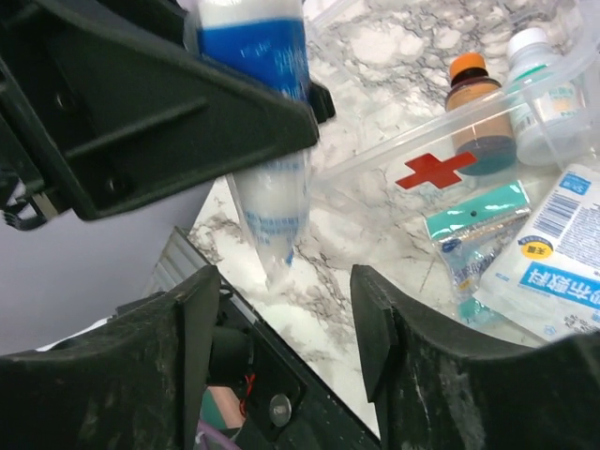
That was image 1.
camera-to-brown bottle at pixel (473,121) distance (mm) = 204
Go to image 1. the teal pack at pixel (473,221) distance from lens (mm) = 295
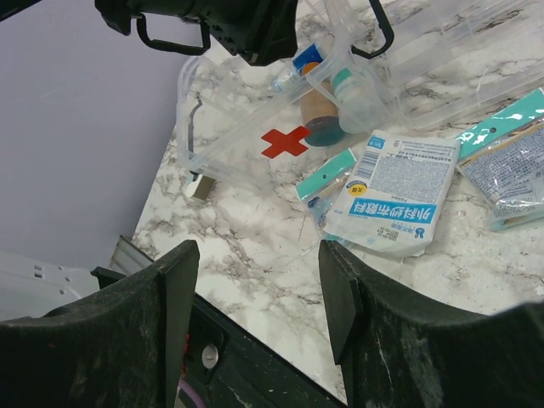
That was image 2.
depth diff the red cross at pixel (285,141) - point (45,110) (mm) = -208
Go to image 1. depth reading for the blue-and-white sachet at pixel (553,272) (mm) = 230
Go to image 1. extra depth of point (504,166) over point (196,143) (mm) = 153
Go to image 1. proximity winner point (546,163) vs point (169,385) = point (169,385)
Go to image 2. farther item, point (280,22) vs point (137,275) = point (280,22)
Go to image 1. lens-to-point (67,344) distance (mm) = 74
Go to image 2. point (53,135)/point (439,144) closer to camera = point (439,144)
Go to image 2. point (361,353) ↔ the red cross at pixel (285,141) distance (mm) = 273
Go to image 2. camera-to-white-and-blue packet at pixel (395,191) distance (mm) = 297
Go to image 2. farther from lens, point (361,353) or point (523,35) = point (523,35)
